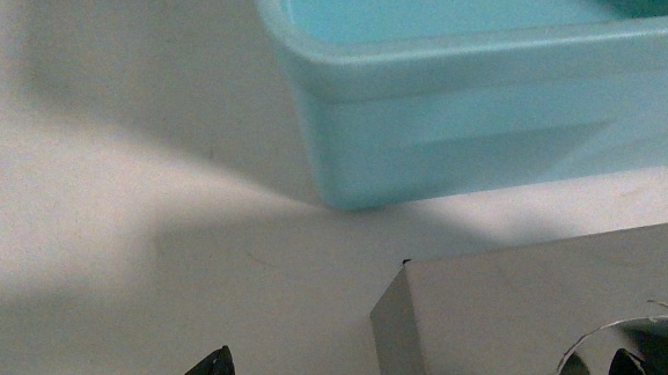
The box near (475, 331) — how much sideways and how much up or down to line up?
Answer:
Right 1.2 centimeters, up 1.2 centimeters.
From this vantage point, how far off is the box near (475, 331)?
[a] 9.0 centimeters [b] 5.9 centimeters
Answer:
[a] 9.0 centimeters
